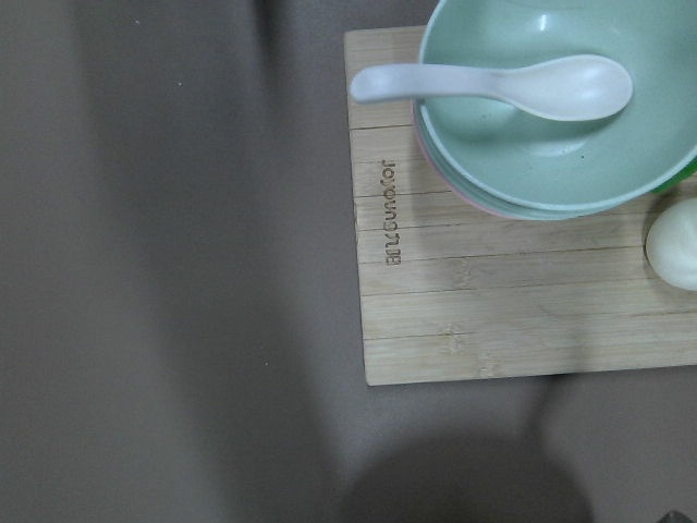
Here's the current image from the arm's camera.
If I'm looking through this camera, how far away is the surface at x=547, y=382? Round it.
0.36 m
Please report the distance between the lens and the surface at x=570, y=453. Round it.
0.37 m
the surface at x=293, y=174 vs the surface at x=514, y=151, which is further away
The surface at x=293, y=174
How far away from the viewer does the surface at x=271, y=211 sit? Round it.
0.35 m
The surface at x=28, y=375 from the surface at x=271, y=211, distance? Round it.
0.22 m
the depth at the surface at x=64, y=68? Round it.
0.35 m
